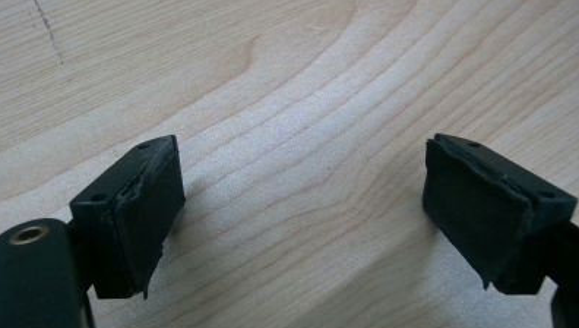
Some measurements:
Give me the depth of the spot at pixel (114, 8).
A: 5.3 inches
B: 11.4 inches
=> A
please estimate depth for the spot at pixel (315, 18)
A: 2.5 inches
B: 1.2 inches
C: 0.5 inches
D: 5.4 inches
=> D
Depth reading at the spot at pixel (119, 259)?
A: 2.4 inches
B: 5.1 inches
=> A
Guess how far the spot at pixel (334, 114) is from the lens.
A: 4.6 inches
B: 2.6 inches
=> A
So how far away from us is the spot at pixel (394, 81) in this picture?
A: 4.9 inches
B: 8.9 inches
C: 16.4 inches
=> A
